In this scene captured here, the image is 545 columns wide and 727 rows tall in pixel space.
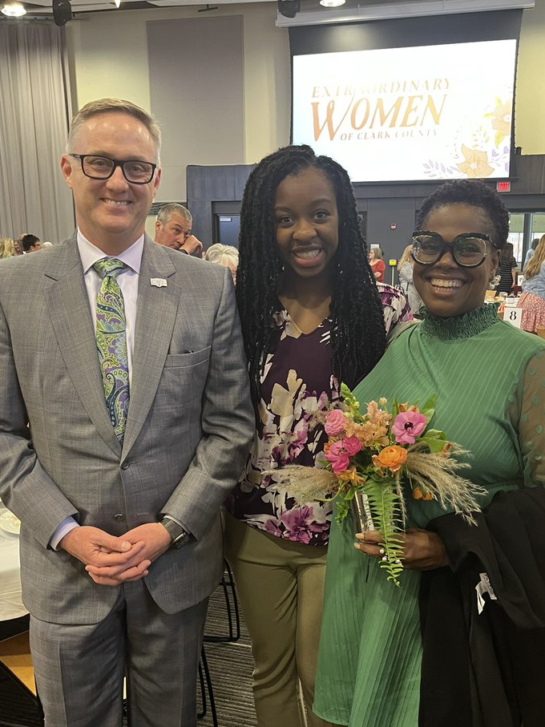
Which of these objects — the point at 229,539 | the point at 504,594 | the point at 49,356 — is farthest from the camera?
the point at 229,539

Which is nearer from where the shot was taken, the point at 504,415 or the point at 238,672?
the point at 504,415

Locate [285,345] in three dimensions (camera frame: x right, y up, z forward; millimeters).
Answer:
(34, 44, 1807)

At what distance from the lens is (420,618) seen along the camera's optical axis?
4.70 feet

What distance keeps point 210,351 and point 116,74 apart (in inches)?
556

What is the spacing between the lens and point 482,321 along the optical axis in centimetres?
148

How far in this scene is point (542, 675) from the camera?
4.33 ft

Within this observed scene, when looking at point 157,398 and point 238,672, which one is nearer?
point 157,398

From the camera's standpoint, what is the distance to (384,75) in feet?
42.2

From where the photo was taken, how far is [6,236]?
1490 centimetres

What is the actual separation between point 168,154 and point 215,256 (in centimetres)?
916

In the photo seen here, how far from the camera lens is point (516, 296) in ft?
30.9

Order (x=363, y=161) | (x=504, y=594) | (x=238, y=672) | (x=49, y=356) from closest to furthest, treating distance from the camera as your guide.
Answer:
(x=504, y=594), (x=49, y=356), (x=238, y=672), (x=363, y=161)

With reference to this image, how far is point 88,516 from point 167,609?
0.30 meters

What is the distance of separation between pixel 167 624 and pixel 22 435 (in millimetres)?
572

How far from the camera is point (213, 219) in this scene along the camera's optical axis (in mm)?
13932

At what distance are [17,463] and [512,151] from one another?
12.4m

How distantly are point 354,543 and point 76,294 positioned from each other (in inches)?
32.3

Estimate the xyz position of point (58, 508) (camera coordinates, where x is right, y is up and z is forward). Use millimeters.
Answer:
(-470, -320, 1542)

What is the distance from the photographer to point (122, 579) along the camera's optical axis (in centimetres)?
152

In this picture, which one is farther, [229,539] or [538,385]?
[229,539]

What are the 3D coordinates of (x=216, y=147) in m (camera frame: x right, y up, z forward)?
(-1.08, 4.22, 14.01)

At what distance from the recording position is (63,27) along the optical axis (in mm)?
13938
